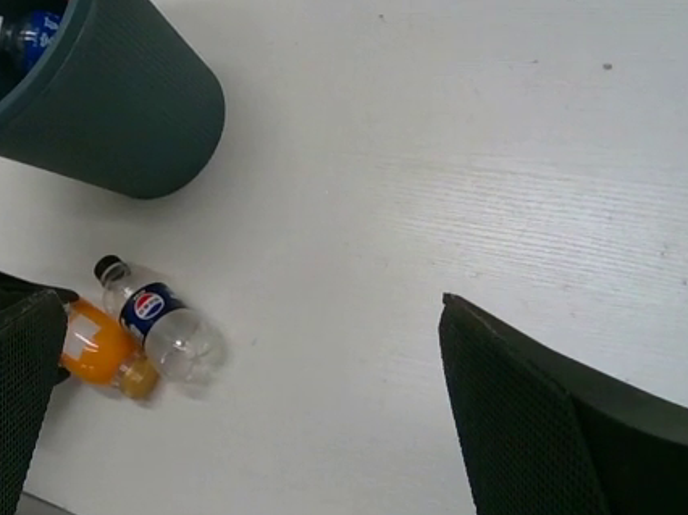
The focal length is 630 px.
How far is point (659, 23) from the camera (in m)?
0.49
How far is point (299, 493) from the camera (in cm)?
52.4
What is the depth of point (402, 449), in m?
0.50
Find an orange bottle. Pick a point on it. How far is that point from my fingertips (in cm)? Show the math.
Where the fingertips would meet: at (249, 309), depth ≈ 14.9 cm
Orange bottle: at (99, 354), depth ≈ 57.9 cm
Ahead = object depth − fingertip depth = 57.9 − 14.9 = 43.0 cm
Right of the fingertips ≈ -15.6 cm
Down from the fingertips ≈ 8.9 cm
Total distance = √(ahead² + right² + down²) = √(43.0² + (-15.6)² + 8.9²) = 46.6 cm
